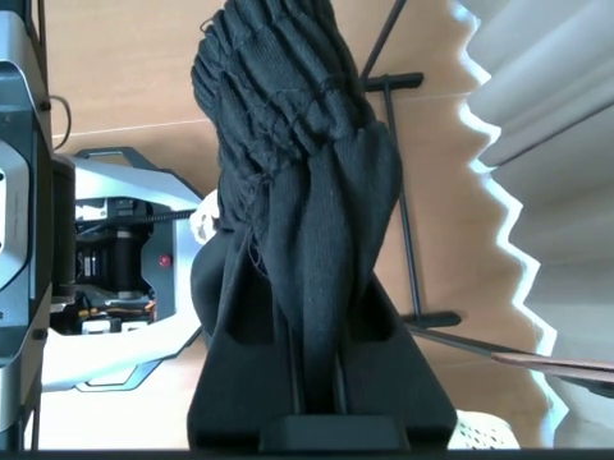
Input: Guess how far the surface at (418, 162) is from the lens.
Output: 125.6 cm, roughly.
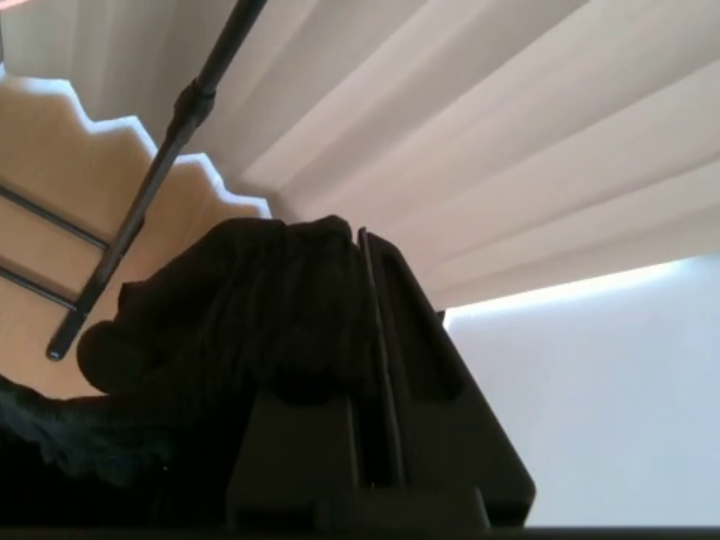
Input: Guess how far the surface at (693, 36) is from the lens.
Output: 67.4 cm, roughly.
